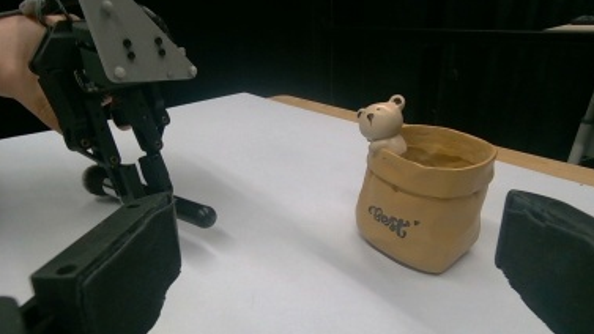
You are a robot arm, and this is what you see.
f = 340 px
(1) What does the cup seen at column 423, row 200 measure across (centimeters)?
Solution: approximately 7.3cm
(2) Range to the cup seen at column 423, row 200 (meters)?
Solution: approximately 0.201m
